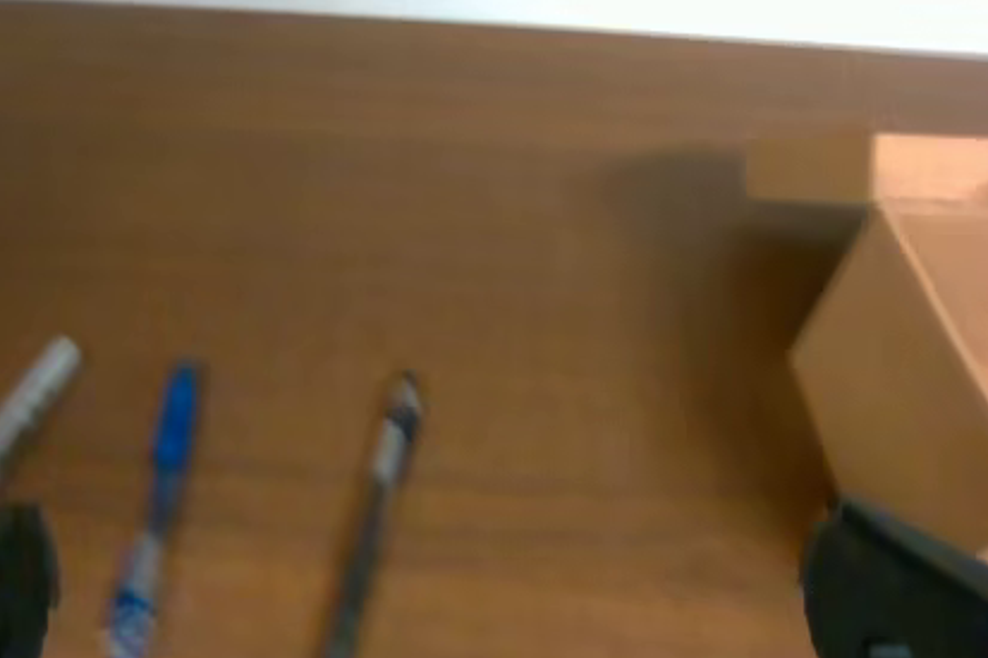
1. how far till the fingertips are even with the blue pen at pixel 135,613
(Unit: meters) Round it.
0.13 m
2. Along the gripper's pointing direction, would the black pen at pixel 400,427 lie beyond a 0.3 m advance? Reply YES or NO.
NO
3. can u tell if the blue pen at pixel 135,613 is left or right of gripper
left
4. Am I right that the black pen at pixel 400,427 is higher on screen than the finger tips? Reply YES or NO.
YES
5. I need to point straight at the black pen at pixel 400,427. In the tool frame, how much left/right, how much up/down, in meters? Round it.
0.02 m left, 0.14 m down
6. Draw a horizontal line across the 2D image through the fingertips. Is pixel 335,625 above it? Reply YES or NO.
NO
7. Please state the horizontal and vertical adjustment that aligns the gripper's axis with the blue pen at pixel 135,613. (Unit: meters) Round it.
0.11 m left, 0.17 m down
